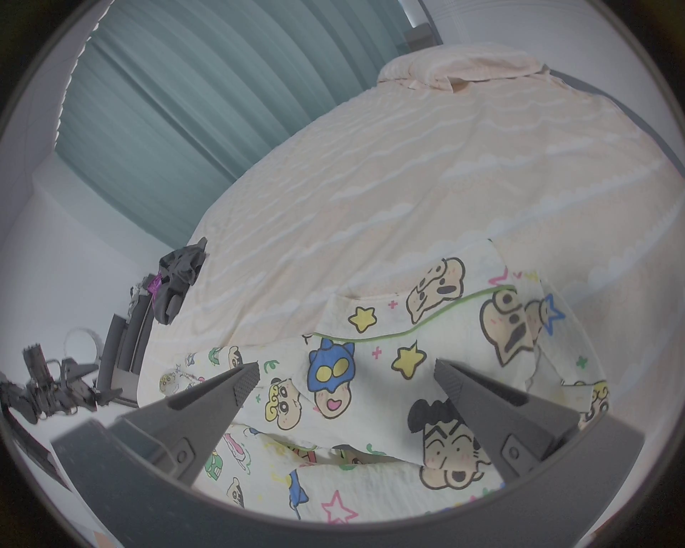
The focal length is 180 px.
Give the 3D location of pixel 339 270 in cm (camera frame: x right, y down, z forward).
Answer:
(-0.3, -0.4, 19.7)

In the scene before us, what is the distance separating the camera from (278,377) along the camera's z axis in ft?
0.528

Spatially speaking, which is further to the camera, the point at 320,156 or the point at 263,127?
the point at 263,127

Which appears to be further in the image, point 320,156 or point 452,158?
point 320,156

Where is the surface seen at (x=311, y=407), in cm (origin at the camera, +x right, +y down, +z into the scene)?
(-2.2, 9.5, 11.3)

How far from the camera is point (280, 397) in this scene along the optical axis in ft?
0.420

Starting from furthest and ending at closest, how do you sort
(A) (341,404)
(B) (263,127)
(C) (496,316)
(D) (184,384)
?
(B) (263,127) → (D) (184,384) → (A) (341,404) → (C) (496,316)

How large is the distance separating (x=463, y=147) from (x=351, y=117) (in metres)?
0.494

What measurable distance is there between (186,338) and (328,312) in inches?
16.67

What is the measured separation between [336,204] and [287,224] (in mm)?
104

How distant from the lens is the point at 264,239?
1.097ft

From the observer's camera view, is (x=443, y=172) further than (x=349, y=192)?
No

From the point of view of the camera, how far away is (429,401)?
0.079 metres

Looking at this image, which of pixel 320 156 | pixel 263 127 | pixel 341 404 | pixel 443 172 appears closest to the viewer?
pixel 341 404

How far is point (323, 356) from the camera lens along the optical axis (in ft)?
0.442

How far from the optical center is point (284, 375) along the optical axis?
0.158m

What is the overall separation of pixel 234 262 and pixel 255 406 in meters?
0.309

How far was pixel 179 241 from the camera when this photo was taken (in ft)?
6.234

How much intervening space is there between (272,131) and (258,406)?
158.8 cm

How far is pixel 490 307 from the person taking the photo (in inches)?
2.98

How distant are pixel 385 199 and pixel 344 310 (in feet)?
0.466

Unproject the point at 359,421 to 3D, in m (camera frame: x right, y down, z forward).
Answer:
(0.011, 0.090, 0.095)

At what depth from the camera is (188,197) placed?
1455 mm
